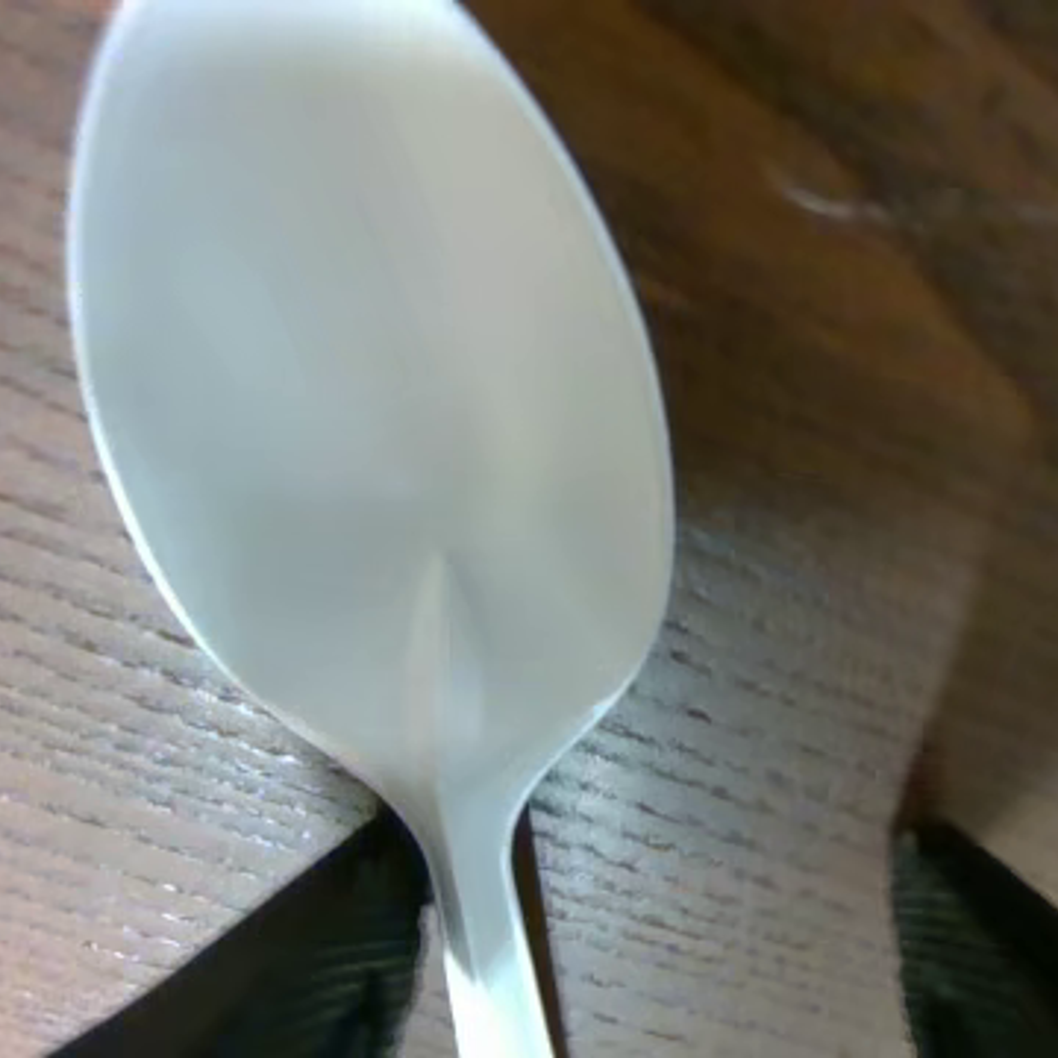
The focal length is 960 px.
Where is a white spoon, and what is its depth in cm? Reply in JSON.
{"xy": [362, 339], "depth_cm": 6.8}
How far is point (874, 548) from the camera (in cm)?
8.0
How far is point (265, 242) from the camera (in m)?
0.065
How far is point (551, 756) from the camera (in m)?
0.086
